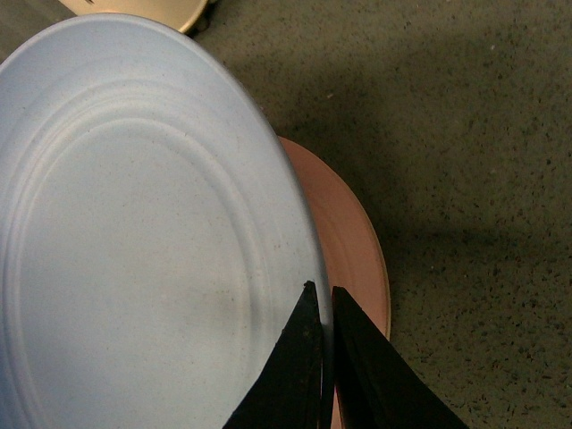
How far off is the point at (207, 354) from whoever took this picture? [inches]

5.1

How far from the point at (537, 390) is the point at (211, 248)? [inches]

6.5

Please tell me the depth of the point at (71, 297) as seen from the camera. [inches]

6.4

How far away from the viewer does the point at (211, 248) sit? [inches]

5.1

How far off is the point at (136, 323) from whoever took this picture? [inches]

5.7

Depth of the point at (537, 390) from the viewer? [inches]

6.5

